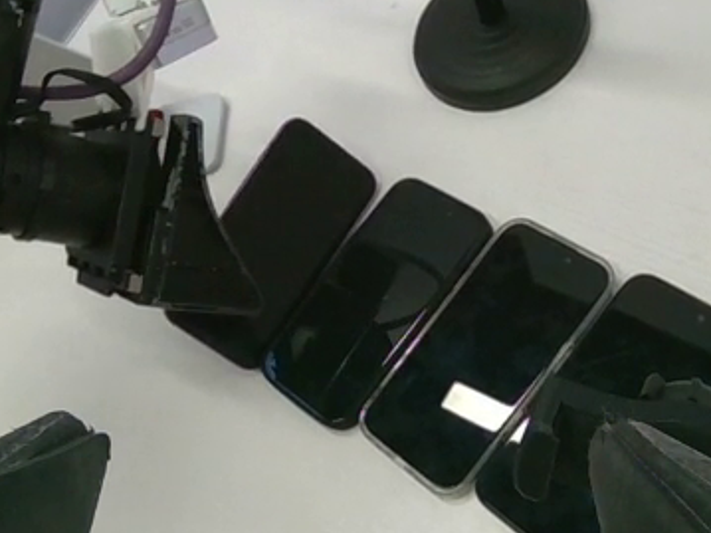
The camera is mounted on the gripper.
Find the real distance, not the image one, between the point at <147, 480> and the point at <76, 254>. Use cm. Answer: 15.0 centimeters
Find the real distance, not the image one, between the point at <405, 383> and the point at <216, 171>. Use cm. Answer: 22.8 centimeters
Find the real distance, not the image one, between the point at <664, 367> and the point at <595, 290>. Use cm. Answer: 5.5 centimeters
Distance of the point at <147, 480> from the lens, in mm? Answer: 517 millimeters
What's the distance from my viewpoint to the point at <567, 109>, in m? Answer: 0.515 meters
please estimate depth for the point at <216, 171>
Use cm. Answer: 60.8 centimeters
